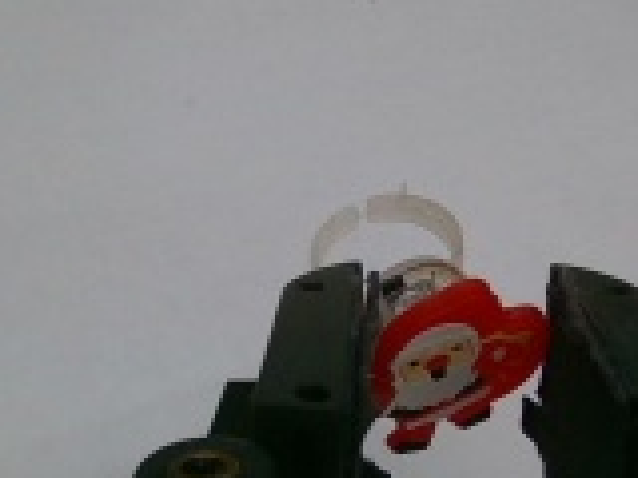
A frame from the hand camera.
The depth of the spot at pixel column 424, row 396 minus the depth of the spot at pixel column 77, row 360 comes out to -8.3 cm.
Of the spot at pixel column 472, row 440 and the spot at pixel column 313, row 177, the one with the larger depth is the spot at pixel column 313, row 177.
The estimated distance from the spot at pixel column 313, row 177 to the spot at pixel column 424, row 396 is 13.9 cm.
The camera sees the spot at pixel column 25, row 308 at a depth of 19.5 cm.
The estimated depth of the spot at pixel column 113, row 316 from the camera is 19.7 cm.
